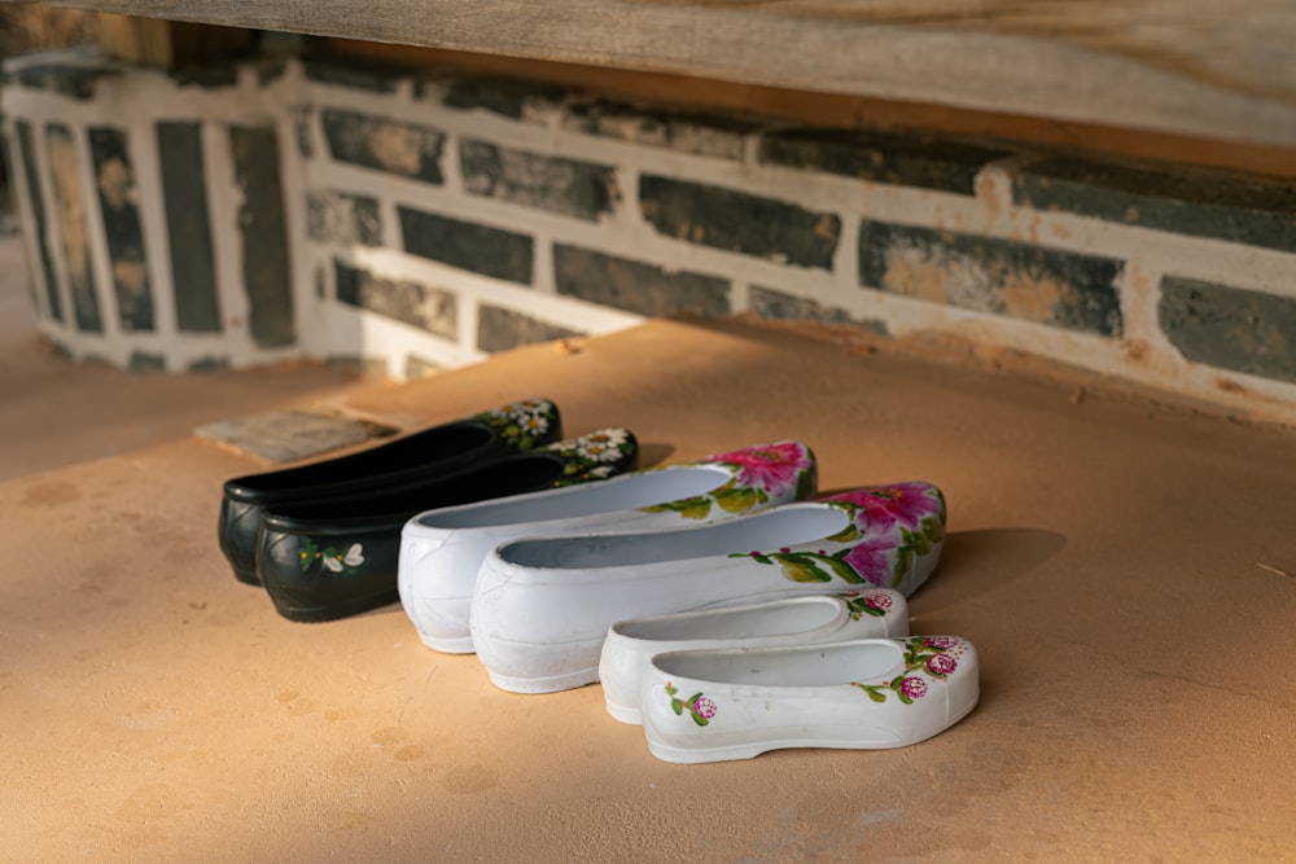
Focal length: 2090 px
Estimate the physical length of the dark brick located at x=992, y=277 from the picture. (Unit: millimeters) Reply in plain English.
End to end, the dark brick located at x=992, y=277 spans about 185 millimeters.

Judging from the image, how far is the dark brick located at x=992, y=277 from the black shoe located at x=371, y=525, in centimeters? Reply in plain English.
As the crow flies, the dark brick located at x=992, y=277 to the black shoe located at x=371, y=525 is 52.7 centimeters.

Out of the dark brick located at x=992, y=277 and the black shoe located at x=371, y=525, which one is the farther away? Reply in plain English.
Of the two, the dark brick located at x=992, y=277 and the black shoe located at x=371, y=525, the farther is the dark brick.

